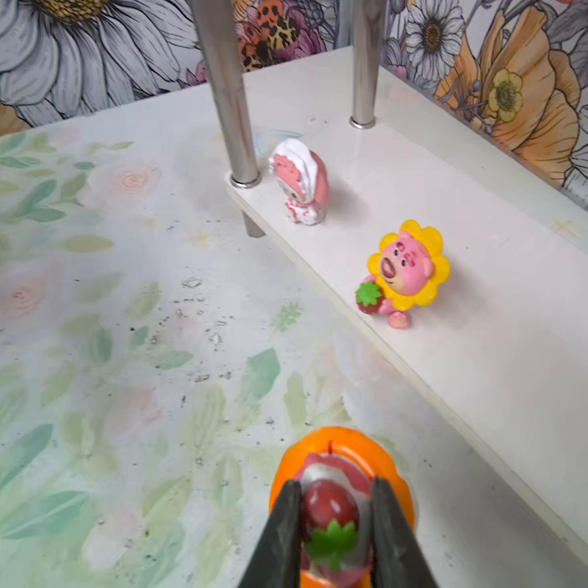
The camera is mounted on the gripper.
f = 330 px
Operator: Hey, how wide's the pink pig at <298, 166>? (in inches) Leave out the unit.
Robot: 1.5
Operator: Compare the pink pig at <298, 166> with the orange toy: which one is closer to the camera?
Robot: orange toy
